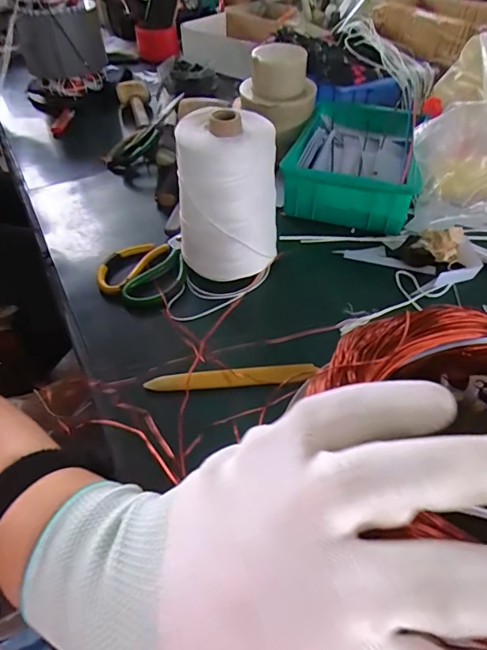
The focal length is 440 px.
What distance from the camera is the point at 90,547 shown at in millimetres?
169

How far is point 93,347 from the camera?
1.505ft

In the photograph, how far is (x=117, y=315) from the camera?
48.1cm

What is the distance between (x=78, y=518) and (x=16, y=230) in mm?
854

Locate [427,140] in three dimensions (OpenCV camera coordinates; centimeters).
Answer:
(23.4, -23.4, 55.3)

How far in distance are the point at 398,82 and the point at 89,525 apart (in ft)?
2.70

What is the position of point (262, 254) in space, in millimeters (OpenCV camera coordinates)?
(23, -84, 520)

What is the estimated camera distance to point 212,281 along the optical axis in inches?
20.85

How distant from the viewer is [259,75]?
595 mm

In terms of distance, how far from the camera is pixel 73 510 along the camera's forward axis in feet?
0.60

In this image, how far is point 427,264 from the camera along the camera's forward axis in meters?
0.53

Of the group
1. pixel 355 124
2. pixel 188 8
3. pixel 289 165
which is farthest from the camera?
pixel 188 8

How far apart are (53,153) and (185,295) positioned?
494 mm

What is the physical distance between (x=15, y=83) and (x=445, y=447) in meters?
1.12

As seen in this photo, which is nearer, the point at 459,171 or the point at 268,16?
the point at 459,171

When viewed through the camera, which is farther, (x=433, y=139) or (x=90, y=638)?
(x=433, y=139)

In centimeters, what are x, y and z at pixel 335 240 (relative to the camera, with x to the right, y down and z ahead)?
(12.3, -11.2, 58.4)

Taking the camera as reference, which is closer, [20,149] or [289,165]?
[289,165]

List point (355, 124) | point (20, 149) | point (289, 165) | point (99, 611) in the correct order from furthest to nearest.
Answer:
point (20, 149) > point (355, 124) > point (289, 165) > point (99, 611)

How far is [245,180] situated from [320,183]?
161 millimetres

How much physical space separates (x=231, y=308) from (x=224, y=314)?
12mm

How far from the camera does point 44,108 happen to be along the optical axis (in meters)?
0.84

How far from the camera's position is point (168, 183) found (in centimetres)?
63.2
